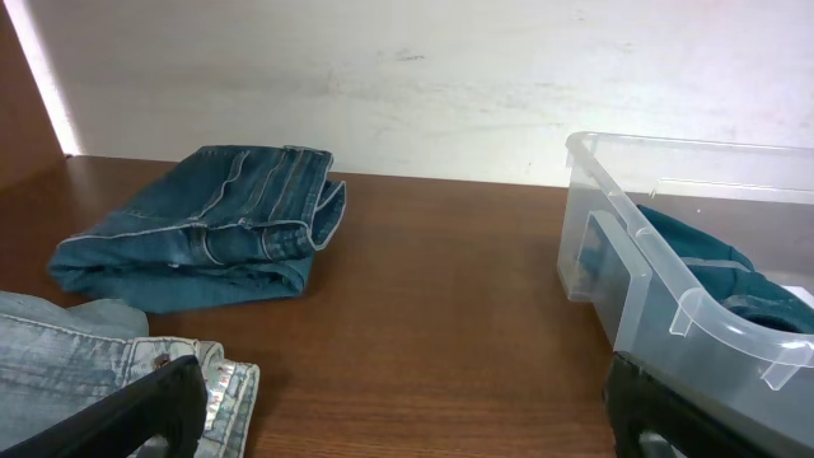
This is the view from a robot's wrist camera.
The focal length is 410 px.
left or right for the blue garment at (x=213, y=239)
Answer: left
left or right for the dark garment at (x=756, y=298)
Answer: right
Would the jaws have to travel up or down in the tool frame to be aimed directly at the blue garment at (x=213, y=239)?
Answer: down
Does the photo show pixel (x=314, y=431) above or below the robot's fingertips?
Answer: below
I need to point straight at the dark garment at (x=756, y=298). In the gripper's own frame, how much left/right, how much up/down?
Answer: right by 0.254 m, down by 0.104 m
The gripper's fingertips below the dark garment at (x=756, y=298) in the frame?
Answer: yes
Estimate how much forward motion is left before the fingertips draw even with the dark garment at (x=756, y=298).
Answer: ~0.175 m
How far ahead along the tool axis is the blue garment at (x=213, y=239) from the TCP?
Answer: ~0.237 m
